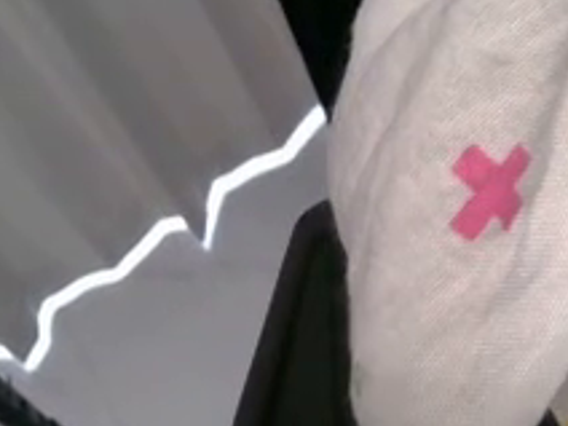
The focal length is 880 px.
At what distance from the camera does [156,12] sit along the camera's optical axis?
60.00 inches

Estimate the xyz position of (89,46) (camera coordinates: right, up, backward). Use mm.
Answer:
(-324, 278, -1480)

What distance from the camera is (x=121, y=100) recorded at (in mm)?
1561

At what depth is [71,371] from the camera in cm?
164.7

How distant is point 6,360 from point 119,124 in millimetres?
517

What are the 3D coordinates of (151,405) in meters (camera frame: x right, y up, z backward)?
(-0.233, -0.344, -1.536)

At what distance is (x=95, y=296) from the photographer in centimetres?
174.3

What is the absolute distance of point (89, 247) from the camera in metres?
1.728

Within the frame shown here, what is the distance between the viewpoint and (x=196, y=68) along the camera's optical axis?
163.3cm

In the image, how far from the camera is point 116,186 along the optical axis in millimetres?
1682

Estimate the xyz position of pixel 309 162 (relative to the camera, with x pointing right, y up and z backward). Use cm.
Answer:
(5.3, 10.0, -176.1)

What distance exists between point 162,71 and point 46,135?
9.27 inches

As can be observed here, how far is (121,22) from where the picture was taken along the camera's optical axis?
4.919 ft

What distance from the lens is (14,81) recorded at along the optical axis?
1.473 meters
